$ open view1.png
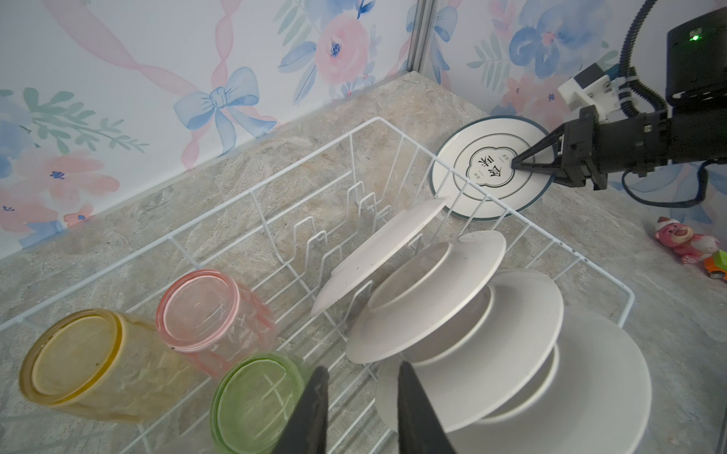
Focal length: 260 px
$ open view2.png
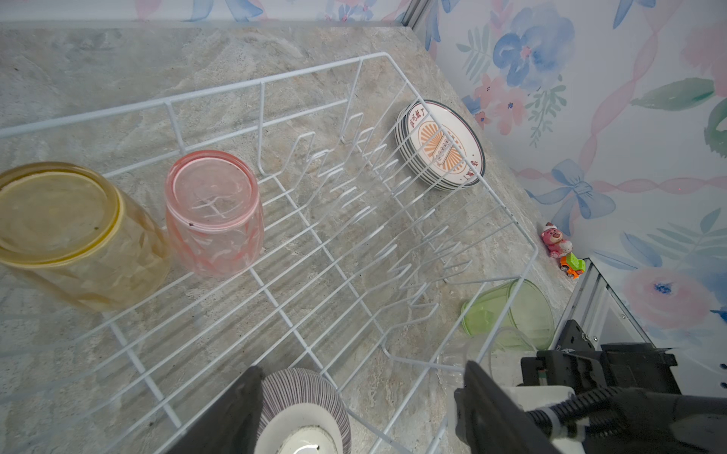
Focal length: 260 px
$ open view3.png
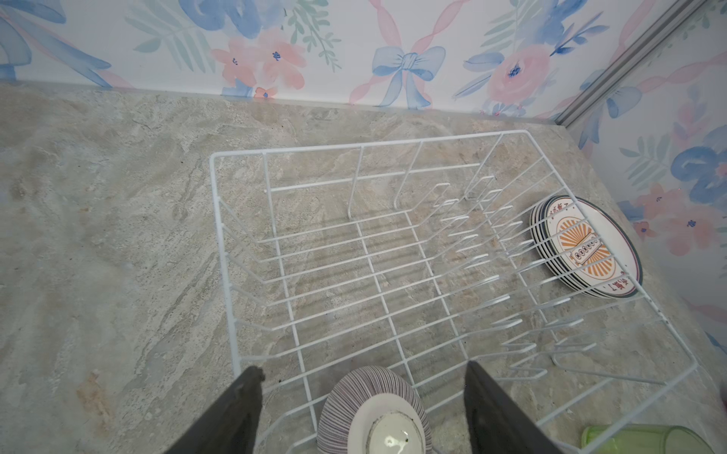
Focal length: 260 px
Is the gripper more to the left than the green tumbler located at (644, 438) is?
yes

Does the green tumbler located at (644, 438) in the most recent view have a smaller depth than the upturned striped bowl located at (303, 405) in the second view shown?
no

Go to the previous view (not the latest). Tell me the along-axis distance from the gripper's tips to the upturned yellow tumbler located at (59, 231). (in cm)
7.3 cm

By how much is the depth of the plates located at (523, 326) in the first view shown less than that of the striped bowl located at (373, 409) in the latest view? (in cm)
5.1 cm

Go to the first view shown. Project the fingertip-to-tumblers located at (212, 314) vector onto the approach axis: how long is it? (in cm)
9.6 cm

